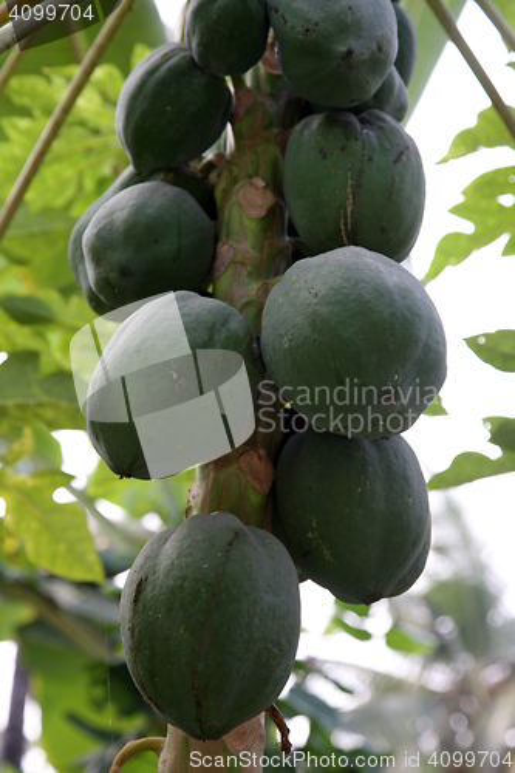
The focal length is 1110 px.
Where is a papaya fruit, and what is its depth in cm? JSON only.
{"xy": [211, 623], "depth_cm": 80.9}
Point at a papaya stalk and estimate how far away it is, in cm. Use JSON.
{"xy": [248, 292], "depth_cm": 95.1}
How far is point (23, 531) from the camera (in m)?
1.352
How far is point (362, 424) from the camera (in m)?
0.835
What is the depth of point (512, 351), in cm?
116.0
